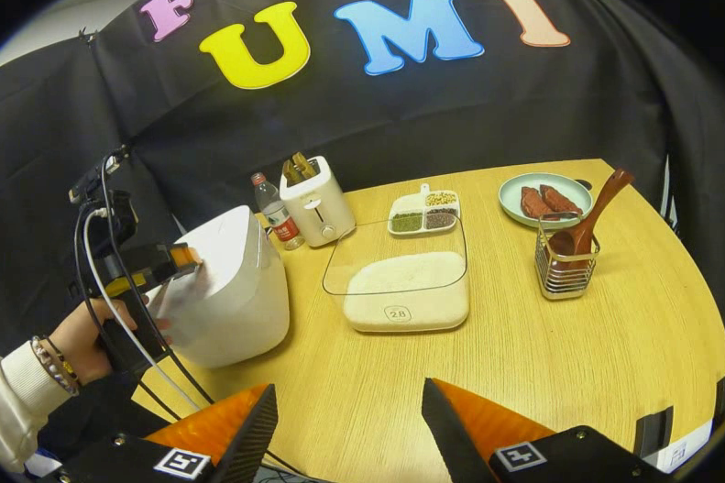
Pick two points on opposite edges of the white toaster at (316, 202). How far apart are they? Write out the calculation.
Actual size ≈ 11.4 cm
Edge pixels: (291, 215), (340, 190)
Size in pixels = √((340 − 291)² + (215 − 190)²) = 55 px
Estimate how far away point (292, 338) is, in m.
0.47
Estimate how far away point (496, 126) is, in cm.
65.0
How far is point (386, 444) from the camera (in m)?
0.28
